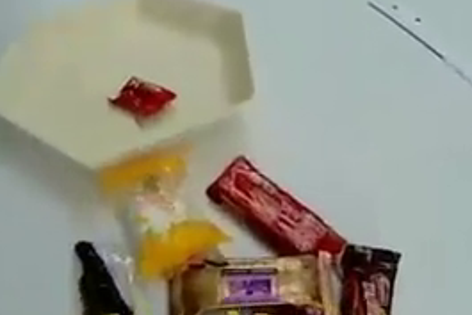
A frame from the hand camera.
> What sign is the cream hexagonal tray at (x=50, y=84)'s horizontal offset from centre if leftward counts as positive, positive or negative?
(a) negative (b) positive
b
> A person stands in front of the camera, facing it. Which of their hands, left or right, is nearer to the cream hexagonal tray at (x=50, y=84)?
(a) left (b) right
b
